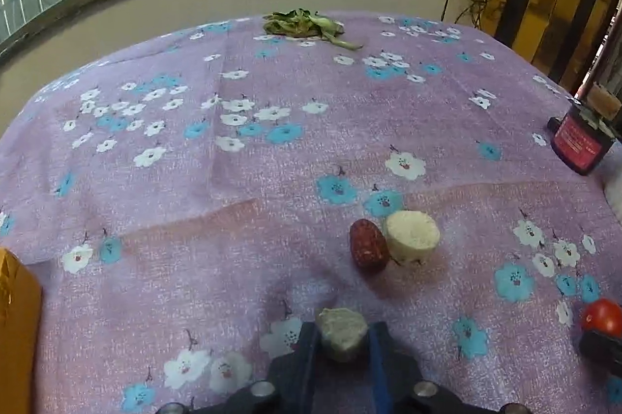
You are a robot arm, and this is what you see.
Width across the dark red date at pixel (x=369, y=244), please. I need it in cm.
1.7 cm

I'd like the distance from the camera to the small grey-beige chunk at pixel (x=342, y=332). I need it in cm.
11.6 cm

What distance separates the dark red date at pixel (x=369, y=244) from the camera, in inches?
5.3 in

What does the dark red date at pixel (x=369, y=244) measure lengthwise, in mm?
27 mm

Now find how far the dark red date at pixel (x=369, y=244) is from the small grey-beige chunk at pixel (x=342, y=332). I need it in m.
0.041 m

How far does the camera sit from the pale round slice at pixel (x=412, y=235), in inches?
5.5 in

